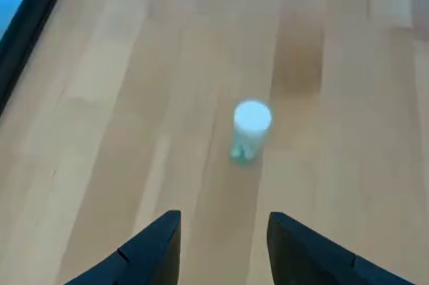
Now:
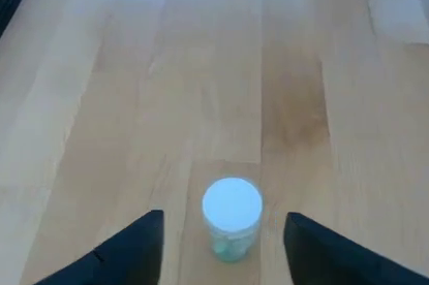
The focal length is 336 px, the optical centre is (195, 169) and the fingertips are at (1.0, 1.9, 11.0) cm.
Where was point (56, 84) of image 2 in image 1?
[115, 26]
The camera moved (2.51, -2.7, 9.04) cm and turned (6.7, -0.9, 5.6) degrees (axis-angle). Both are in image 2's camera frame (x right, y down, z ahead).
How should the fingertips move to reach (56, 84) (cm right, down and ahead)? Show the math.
In image 1: (115, 26)
Lens distortion: small
Corrected for the turn = (115, 26) rotated by (-6.7, 0.9, -5.6) degrees = (113, 79)
Shift in x = 113 - 56 = 57 px
Pixels from centre = 113 - 195 = -82 px
Depth = (focal length * move right - pixels from centre * move ahead) / shift = (336 * 2.51 - (-82) * 9.04) / 57 = (843.36 - (-741.28)) / 57 = 1584.64 / 57 = 27.8 cm
Right of the camera = (x - centre x) * depth / focal length = (56 - 195) * 27.8 / 336 = -11.5 cm
Down from the camera = (y - centre y) * depth / focal length = (84 - 169) * 27.8 / 336 = -7.0 cm
From the fingertips = (right, down, depth) - fingertips = (-11.5, -7.0, 27.8) - (1.0, 1.9, 11.0) = (-12.5, -8.9, 16.8) cm
If I closed now, would that point be between the fingertips? no
